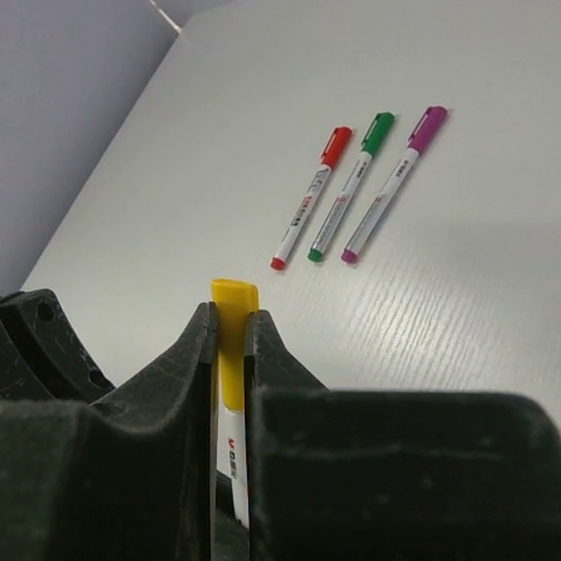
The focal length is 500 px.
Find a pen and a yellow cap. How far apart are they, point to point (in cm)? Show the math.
Pen: at (435, 116), depth: about 37.6 cm
Yellow cap: at (233, 296), depth: about 14.8 cm
Difference across the image: about 18.5 cm
Depth difference = 37.6 - 14.8 = 22.8 cm
Straight-line distance = sqrt(difference across the image^2 + depth difference^2) = sqrt(18.5^2 + 22.8^2) = 29.4 cm
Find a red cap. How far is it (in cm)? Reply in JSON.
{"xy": [341, 136], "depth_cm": 42.8}
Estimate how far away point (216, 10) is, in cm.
75.8
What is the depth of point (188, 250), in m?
0.497
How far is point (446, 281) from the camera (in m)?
0.313
